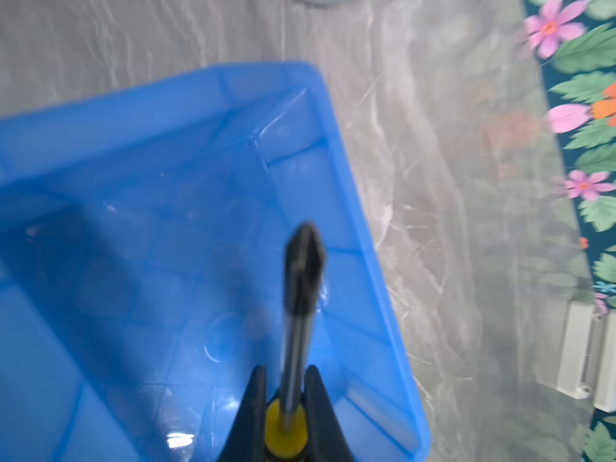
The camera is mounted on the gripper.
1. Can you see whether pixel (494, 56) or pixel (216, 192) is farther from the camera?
Pixel (494, 56).
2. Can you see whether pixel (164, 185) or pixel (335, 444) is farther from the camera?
Pixel (164, 185).
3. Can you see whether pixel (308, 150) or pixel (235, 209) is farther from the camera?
Pixel (235, 209).
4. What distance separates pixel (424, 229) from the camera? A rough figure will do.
Approx. 24 cm.
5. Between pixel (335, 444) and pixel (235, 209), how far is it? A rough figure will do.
Approx. 11 cm.
